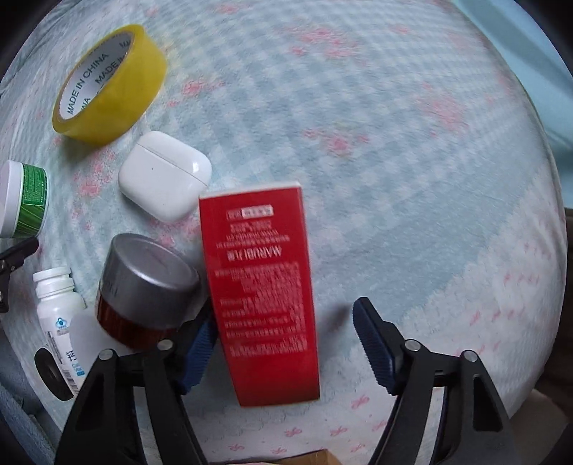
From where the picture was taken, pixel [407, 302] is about 117 mm away.
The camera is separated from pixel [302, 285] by 79 mm.
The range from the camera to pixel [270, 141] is 107 mm.
